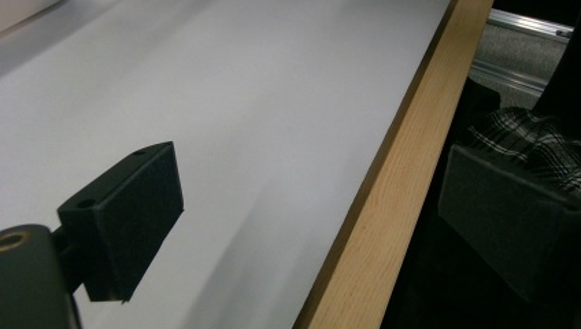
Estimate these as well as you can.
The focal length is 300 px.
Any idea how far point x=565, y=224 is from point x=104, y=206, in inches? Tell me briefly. It's about 3.7 in.
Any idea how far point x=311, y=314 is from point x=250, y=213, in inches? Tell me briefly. It's about 2.1 in.
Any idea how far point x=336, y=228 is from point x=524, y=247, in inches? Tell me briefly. It's about 3.1 in.
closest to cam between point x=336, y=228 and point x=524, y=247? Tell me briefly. Point x=524, y=247, it seems.
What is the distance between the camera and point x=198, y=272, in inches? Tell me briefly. Roughly 5.0 in from the viewpoint.
